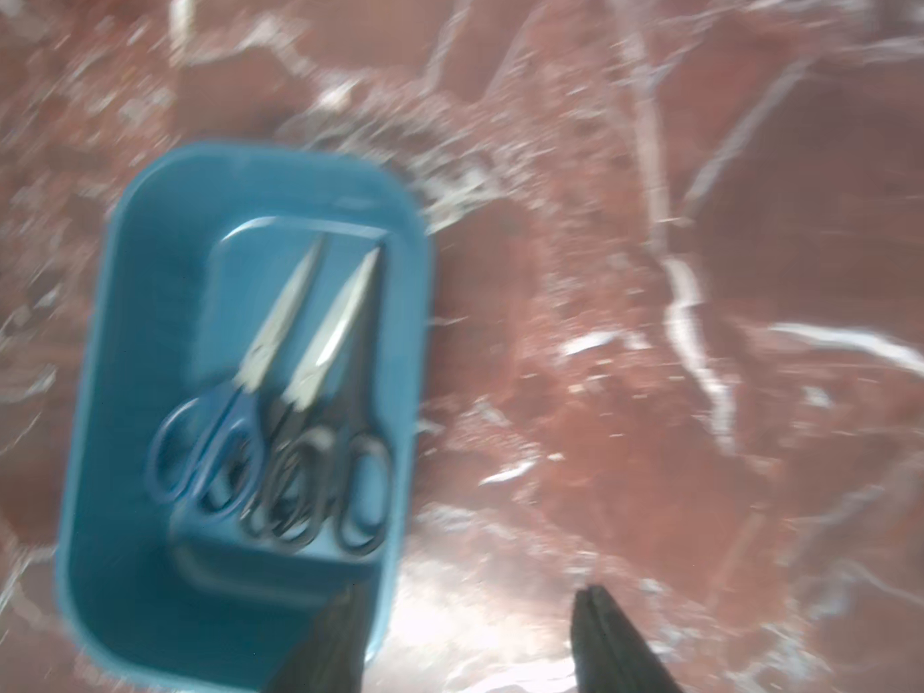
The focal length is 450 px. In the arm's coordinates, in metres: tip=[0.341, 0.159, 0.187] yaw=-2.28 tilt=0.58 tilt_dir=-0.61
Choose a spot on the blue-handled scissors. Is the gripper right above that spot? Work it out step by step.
Blue-handled scissors: pixel (194, 473)
Spot straight below the gripper: (489, 478)
Gap right in the image ≈ -0.162 m
Gap up in the image ≈ 0.005 m
Image right, in the arm's axes = (cos(yaw), sin(yaw)) = (cos(-2.28), sin(-2.28)) = (-0.651, -0.759)
Image up, in the arm's axes = (-sin(yaw), cos(yaw)) = (0.759, -0.651)
Move = gap right × image right + gap up × image up = -0.162 × (-0.651, -0.759) + 0.005 × (0.759, -0.651) = (0.109, 0.120) m
Target = tip + move = (0.341, 0.159) + (0.109, 0.120) = (0.450, 0.279) m
Length of the move = √(0.109² + 0.120²) = 0.162 m
Lined up (within 0.02 m)? 0.162 ≥ 0.02, so no
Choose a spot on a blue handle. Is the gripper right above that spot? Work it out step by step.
Blue handle: pixel (225, 406)
Spot straight below the gripper: (489, 478)
Gap right in the image ≈ -0.148 m
Gap up in the image ≈ 0.039 m
Image right, in the arm's axes = (cos(yaw), sin(yaw)) = (cos(-2.28), sin(-2.28)) = (-0.651, -0.759)
Image up, in the arm's axes = (-sin(yaw), cos(yaw)) = (0.759, -0.651)
Move = gap right × image right + gap up × image up = -0.148 × (-0.651, -0.759) + 0.039 × (0.759, -0.651) = (0.126, 0.087) m
Target = tip + move = (0.341, 0.159) + (0.126, 0.087) = (0.467, 0.246) m
Length of the move = √(0.126² + 0.087²) = 0.153 m
Lined up (within 0.02 m)? 0.153 ≥ 0.02, so no
